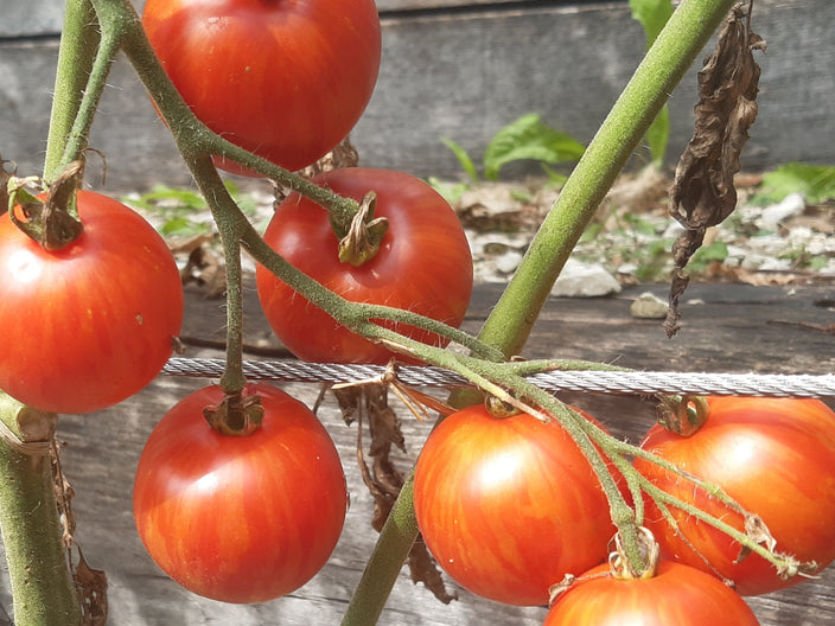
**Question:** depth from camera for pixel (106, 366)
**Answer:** 11.7 inches

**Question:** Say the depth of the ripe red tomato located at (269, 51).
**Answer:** 11.9 inches

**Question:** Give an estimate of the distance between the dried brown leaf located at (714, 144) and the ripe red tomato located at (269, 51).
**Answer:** 3.9 inches

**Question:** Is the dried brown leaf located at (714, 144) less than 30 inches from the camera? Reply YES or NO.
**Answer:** YES

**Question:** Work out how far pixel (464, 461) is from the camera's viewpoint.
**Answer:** 11.5 inches

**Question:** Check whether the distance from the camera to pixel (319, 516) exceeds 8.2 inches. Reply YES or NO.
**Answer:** YES

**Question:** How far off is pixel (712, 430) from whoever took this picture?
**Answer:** 11.7 inches

